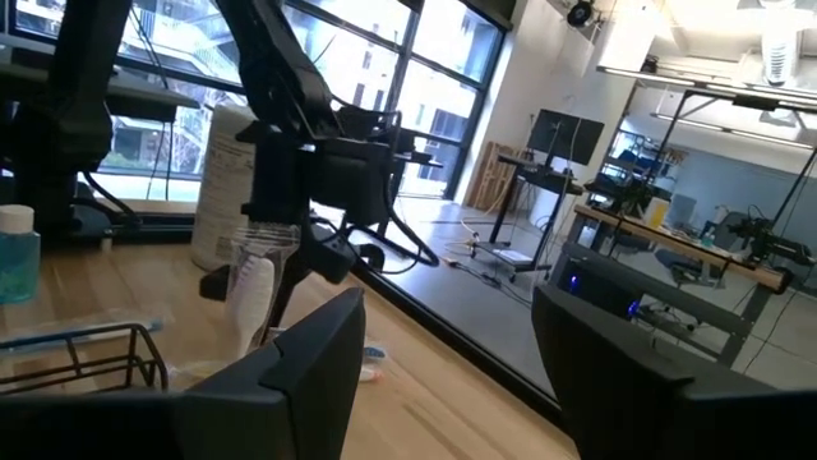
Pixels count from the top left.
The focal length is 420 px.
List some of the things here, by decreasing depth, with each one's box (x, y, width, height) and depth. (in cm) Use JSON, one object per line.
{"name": "wooden pallet", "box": [465, 142, 60, 69], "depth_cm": 521.3}
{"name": "black monitor", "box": [527, 110, 77, 55], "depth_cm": 337.0}
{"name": "black computer tower", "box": [558, 261, 84, 57], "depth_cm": 294.4}
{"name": "office chair", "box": [655, 212, 92, 76], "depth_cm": 284.6}
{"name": "wooden workbench", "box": [574, 204, 210, 86], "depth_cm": 204.2}
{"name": "wooden workbench", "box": [0, 245, 577, 215], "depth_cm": 42.6}

